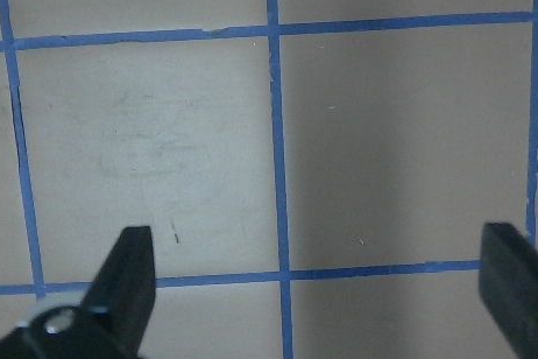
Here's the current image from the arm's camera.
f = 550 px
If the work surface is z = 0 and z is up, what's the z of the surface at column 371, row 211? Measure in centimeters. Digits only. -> 0.0
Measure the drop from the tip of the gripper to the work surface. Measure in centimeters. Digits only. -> 34.7
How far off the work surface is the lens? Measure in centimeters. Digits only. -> 49.7
